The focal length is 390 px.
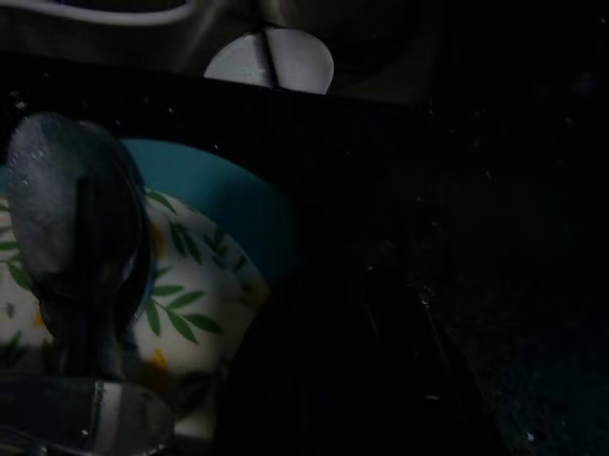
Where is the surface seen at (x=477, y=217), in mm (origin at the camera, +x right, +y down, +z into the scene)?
(65, -3, 148)

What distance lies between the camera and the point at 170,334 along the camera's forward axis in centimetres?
13.0

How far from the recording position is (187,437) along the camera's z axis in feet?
0.366

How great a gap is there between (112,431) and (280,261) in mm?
70

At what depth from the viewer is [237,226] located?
0.146 meters

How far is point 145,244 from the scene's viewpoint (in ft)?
0.461

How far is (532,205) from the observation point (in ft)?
0.492

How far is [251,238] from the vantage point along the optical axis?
0.143 metres

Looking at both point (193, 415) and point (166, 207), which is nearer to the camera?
point (193, 415)

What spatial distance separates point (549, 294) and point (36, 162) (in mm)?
189

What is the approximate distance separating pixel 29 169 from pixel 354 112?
13.3 cm

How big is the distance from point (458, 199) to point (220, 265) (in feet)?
0.314

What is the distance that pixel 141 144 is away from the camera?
161mm

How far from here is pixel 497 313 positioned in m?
0.133

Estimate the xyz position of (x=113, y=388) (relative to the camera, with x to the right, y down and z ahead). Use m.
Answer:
(-0.049, 0.040, 0.094)

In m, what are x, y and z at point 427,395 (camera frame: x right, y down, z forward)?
(0.020, 0.029, 0.064)

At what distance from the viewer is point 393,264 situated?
0.144 metres

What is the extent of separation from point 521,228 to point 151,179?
0.484 ft
